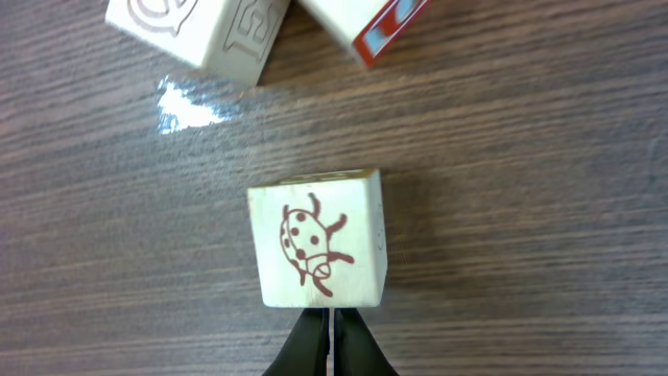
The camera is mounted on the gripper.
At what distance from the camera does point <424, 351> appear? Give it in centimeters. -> Approximately 10.8 cm.
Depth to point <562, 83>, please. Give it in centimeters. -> I'd say 8.9 cm.
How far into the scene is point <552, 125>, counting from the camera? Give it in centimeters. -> 9.0 cm, roughly.
